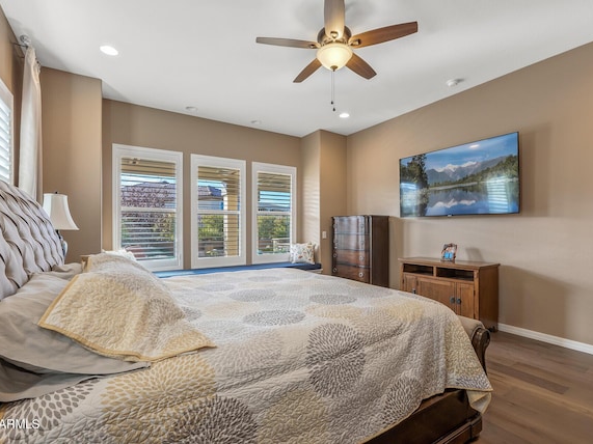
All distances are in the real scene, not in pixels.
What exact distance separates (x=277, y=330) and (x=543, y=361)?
2.70m

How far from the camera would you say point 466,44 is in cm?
264

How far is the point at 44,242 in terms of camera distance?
5.05ft

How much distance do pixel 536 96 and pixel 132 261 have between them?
13.0 ft

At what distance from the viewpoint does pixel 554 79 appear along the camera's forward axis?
2.89m

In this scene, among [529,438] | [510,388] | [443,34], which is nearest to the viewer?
[529,438]

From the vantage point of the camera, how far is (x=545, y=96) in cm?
295

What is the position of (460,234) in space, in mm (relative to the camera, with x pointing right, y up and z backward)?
(2047, -163, -3629)

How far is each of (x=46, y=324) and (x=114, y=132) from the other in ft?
12.3

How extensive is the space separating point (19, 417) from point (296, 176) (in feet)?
15.9

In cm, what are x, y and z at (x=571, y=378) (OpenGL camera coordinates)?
(210, -120, -222)

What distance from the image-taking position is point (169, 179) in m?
4.20

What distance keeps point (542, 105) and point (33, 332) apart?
4.17 metres

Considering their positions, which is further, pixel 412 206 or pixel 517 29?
pixel 412 206

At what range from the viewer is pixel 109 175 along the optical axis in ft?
12.4

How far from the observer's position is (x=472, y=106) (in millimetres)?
3531

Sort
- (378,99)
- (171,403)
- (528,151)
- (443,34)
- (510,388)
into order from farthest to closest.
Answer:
1. (378,99)
2. (528,151)
3. (443,34)
4. (510,388)
5. (171,403)

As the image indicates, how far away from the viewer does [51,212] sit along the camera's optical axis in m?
2.50

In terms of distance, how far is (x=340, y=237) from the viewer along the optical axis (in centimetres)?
484

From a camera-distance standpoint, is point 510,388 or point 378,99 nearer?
point 510,388

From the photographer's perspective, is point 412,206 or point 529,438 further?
point 412,206

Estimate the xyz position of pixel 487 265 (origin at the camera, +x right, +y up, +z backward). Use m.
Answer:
(2.04, -0.46, -3.11)

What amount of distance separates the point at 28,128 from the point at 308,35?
8.42 feet
